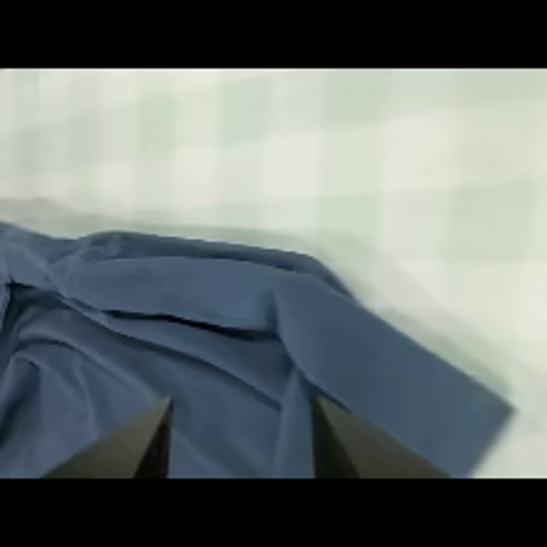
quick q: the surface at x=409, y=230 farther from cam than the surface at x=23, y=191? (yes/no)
no
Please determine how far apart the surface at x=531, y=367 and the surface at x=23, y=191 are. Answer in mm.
roughly 439 mm
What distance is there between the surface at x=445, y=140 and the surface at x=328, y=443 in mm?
roughly 203 mm
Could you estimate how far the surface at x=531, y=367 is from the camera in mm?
roughly 286 mm
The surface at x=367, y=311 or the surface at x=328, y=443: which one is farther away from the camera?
the surface at x=367, y=311
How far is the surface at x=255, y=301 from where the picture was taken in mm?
roughly 342 mm
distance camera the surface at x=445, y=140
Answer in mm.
roughly 302 mm
